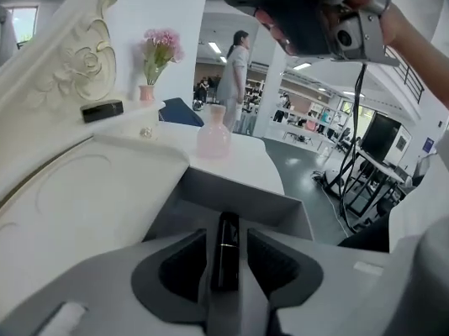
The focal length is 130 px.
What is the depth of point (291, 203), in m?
0.124
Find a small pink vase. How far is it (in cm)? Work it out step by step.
Location: (214, 136)
Edge pixels: (213, 105), (213, 158)
Apparent span = 158 - 105 = 53 px
Real span ≈ 11.0 cm
Depth = focal length * real span / apparent span = 130 * 11.0 / 53 = 27.0 cm
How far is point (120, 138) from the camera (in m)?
0.115
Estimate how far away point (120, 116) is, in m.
0.157
